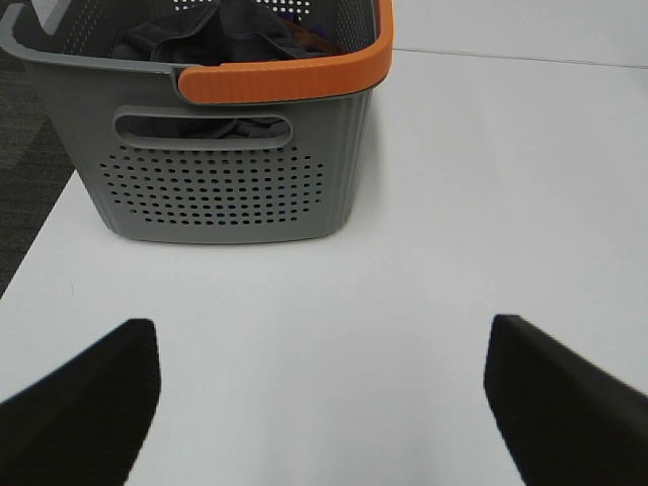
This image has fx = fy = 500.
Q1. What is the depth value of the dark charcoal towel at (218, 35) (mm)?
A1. That's 498 mm.

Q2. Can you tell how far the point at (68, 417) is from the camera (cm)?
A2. Maybe 8 cm.

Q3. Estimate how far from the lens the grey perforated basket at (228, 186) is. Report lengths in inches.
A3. 15 in or so.

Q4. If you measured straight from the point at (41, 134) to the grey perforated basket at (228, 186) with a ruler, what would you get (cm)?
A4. Best guess: 144 cm.

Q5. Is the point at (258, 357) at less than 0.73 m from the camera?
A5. yes

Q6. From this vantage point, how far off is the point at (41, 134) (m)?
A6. Its depth is about 1.56 m.

